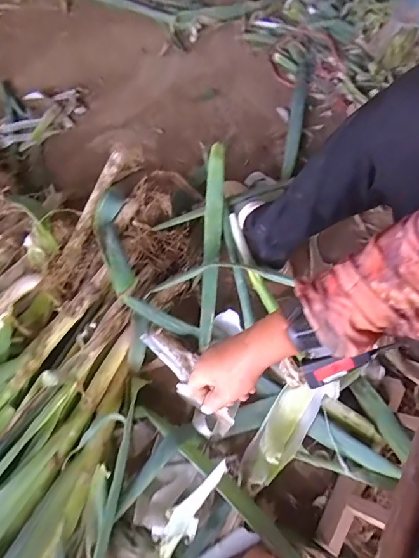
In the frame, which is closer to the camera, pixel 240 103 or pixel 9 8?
pixel 240 103

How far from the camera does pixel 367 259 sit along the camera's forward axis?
337mm

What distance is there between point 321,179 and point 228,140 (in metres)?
0.522

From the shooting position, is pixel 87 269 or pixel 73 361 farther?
pixel 87 269

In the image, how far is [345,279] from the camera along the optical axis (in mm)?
346

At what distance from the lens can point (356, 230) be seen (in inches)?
33.93

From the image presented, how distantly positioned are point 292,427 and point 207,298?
0.259 m

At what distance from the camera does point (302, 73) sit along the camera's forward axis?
1138 millimetres

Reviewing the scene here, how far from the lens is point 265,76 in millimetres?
1144

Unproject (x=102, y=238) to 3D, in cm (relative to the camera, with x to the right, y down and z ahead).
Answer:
(-18.6, -7.1, 68.0)

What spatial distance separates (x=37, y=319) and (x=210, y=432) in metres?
0.324

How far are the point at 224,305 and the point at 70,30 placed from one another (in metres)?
1.013

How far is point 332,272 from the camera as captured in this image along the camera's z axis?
0.367 metres

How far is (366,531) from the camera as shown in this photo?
0.567 metres

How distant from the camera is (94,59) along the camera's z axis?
1.160m

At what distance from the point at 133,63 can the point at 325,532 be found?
122.2cm

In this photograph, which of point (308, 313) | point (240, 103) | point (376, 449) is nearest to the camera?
point (308, 313)

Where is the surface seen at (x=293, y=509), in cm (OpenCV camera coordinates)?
(12.6, 34.6, 58.8)

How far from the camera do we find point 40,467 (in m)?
0.537

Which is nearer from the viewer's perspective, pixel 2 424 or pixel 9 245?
pixel 2 424

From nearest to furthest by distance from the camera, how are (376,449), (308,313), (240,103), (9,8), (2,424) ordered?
(308,313), (2,424), (376,449), (240,103), (9,8)

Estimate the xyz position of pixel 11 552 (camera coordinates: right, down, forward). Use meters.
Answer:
(-0.248, 0.344, 0.492)

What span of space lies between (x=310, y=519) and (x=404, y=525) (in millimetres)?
231
